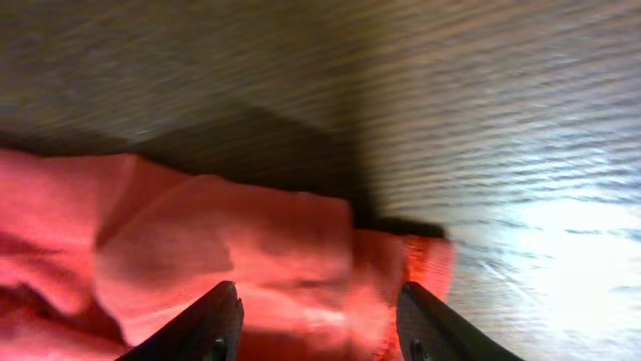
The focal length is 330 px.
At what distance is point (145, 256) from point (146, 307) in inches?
0.71

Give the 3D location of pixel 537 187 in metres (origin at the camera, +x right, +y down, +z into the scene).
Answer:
(0.061, 0.002, 0.090)

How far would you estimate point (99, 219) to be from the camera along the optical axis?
0.108 meters

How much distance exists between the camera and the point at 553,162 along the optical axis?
0.284 feet

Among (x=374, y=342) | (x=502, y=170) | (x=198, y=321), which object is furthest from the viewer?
(x=374, y=342)

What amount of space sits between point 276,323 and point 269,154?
60 mm

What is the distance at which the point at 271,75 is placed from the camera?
3.63 inches

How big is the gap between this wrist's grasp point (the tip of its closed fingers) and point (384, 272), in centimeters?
2.3

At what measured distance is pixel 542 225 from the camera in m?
0.094

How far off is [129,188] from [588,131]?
134 millimetres

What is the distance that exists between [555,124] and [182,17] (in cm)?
10.4

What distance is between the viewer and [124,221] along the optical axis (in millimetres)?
105

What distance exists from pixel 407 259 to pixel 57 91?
128 mm

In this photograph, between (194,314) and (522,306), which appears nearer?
(194,314)

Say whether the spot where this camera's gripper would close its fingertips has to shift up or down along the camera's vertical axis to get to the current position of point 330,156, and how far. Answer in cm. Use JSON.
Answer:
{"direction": "up", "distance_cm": 4.2}

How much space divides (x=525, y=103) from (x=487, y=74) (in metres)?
0.013

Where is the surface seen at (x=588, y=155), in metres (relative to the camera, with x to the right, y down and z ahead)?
(0.071, -0.006, 0.084)

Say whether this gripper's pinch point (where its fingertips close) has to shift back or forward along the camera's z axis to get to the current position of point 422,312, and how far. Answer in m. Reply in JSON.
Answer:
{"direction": "back", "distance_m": 0.021}

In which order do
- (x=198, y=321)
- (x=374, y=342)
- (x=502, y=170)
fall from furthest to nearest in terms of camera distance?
(x=374, y=342) > (x=502, y=170) > (x=198, y=321)

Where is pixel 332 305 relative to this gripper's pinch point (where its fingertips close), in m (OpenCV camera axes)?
(0.005, 0.006, 0.011)

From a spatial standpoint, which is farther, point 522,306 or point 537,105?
point 522,306

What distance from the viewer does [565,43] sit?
0.247ft

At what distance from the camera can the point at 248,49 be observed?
9.0 cm

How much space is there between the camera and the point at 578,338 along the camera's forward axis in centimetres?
10.7

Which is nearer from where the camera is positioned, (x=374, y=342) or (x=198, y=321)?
(x=198, y=321)

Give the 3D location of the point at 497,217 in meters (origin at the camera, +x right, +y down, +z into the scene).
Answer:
(0.053, 0.011, 0.096)

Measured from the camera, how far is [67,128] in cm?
11.4
